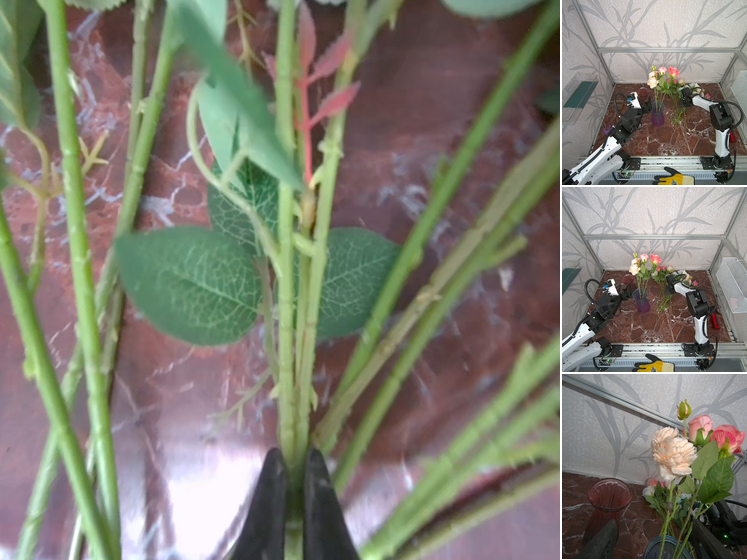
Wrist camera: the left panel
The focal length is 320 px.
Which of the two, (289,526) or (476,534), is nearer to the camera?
(289,526)

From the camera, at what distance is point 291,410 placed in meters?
0.089

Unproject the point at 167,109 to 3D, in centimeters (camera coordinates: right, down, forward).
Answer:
(-4.1, -5.8, 11.6)

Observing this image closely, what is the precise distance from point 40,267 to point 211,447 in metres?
0.090

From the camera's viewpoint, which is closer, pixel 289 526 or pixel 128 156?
pixel 289 526

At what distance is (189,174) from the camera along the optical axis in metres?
0.116

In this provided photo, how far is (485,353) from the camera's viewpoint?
105 mm

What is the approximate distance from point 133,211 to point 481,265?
0.386ft

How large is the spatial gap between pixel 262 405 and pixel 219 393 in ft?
0.053

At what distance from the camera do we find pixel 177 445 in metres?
0.117

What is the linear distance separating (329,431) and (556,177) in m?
0.109

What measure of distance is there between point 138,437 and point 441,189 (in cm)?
13.4

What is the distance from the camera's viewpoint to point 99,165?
0.392 feet

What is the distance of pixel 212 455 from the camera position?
11.6 centimetres

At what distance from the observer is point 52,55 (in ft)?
0.318

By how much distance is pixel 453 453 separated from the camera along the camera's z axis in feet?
0.286

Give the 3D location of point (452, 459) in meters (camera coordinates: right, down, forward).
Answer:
(0.049, 0.047, 0.087)

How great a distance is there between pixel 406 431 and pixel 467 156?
8.9 cm

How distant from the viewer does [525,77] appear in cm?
10.2

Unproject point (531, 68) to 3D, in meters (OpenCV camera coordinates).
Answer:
(0.083, -0.065, 0.102)

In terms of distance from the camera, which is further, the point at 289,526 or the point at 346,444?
the point at 346,444
